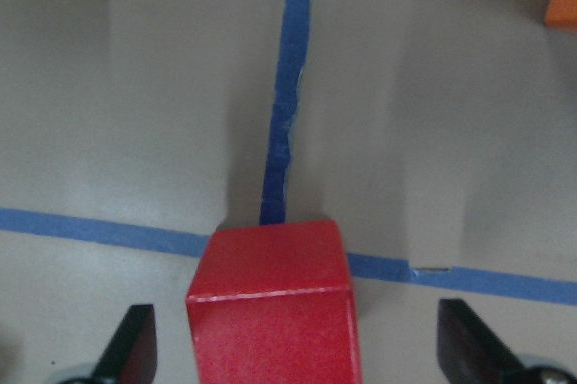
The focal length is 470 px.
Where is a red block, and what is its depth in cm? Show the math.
Pixel: (271, 301)
Edge pixels: (189, 315), (353, 301)
Size in the image = √((353 − 189)² + (315 − 301)²) = 165 px
Physical size ≈ 4.8 cm
Depth = focal length × physical size / size in the image = 470 × 4.8 / 165 = 13.7 cm
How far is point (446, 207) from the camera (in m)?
0.174
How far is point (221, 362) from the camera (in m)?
0.139
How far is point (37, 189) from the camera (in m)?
0.186
